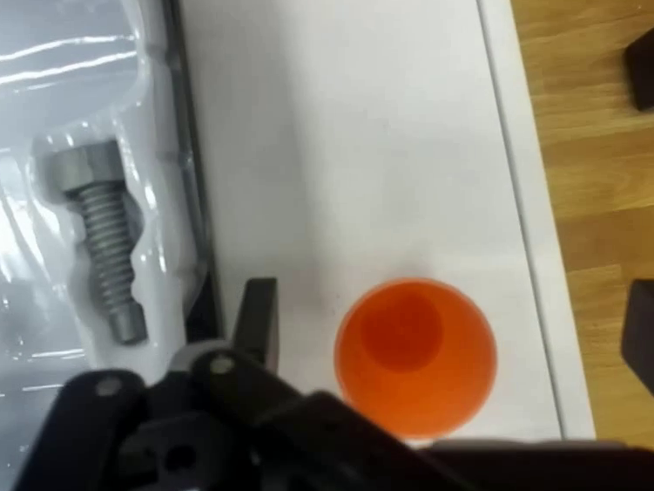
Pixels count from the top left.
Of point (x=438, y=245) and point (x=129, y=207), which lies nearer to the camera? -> Point (x=129, y=207).
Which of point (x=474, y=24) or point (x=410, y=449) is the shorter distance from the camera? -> Point (x=410, y=449).
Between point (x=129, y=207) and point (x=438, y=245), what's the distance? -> 10.5 cm.
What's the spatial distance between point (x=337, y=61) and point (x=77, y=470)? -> 16.7 cm.
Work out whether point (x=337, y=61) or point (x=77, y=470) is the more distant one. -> Point (x=337, y=61).
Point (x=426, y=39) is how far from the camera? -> 22.1 cm.
